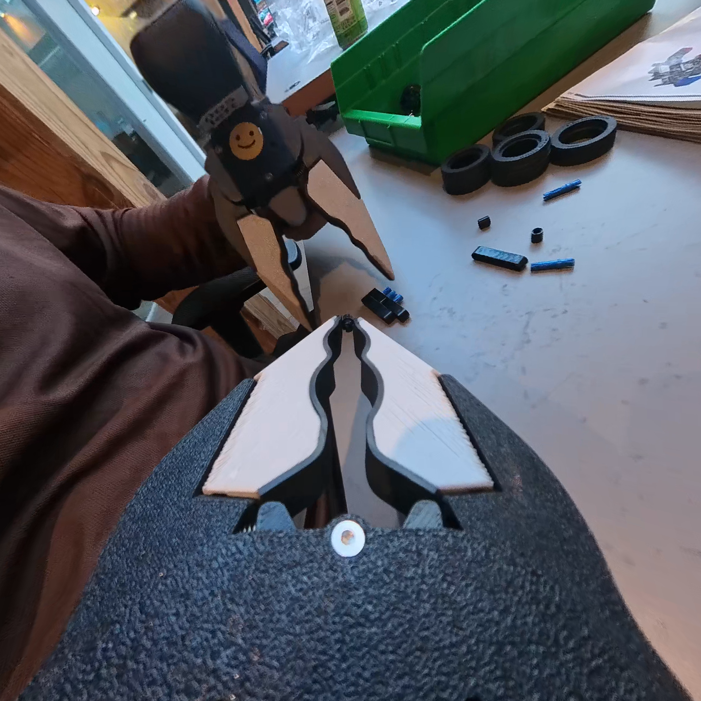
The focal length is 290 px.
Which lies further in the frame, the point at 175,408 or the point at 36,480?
the point at 175,408

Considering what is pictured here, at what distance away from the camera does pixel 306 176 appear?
0.734ft

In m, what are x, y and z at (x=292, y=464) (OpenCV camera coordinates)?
(-0.013, 0.027, 0.068)

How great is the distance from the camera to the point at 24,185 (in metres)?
0.58

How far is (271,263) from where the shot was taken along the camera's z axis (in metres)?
0.23

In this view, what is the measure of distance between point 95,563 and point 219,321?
14.28 inches

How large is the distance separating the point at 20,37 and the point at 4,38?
4235 millimetres

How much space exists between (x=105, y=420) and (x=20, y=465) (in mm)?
43

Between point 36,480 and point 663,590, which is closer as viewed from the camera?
point 663,590

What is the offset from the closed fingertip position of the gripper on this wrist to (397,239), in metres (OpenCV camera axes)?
(0.047, -0.095, 0.134)

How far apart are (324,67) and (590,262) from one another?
23.28 inches

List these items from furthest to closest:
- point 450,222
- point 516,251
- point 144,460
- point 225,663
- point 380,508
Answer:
1. point 450,222
2. point 516,251
3. point 144,460
4. point 380,508
5. point 225,663

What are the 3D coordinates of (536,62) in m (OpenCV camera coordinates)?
(0.181, -0.281, 0.287)

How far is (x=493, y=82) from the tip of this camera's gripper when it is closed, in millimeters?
307

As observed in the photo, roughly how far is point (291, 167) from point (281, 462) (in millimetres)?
222

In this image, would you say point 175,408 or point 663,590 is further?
point 175,408

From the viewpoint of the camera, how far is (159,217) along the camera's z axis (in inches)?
13.81

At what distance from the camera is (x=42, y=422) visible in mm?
170

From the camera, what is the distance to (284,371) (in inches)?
3.89

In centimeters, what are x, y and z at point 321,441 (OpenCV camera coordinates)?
(-0.7, 2.3, 7.4)

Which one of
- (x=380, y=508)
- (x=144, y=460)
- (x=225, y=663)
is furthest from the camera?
(x=144, y=460)

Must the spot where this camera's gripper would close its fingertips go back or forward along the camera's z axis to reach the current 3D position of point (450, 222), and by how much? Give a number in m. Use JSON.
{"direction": "forward", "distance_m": 0.114}

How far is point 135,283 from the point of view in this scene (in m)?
0.39

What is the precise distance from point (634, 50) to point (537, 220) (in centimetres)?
19.9

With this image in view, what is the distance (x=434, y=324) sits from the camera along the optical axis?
212mm

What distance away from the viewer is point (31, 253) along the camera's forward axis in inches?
9.32

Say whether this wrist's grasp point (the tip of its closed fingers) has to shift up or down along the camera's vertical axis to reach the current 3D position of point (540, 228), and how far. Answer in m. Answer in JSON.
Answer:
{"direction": "up", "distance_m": 0.072}
